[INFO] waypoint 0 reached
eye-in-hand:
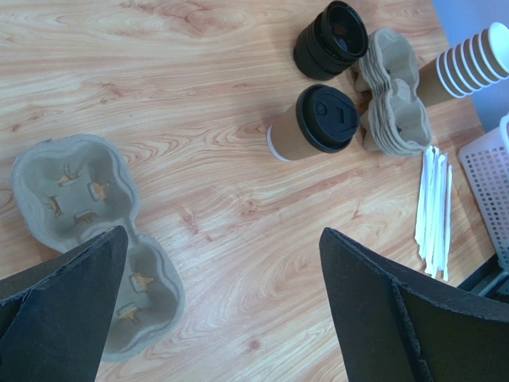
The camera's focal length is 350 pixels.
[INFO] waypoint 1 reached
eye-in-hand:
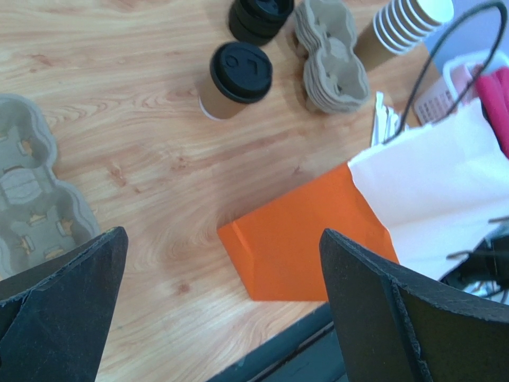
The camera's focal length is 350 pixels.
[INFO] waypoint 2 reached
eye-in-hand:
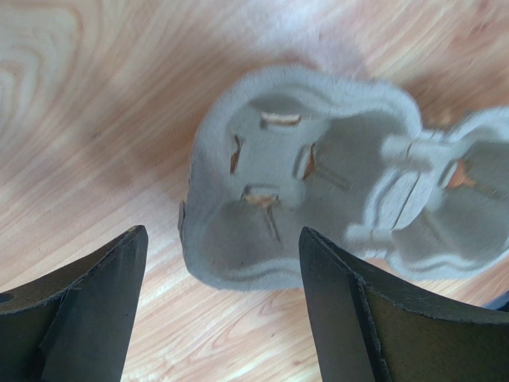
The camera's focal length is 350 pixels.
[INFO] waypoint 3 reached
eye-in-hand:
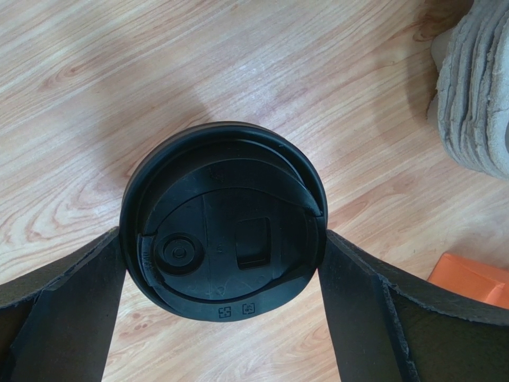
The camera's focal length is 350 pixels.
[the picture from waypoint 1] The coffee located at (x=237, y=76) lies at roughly 436mm from the camera.
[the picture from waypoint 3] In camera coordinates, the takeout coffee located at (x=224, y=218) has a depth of 124mm.
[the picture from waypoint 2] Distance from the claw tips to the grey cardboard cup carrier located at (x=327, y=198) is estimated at 63mm.
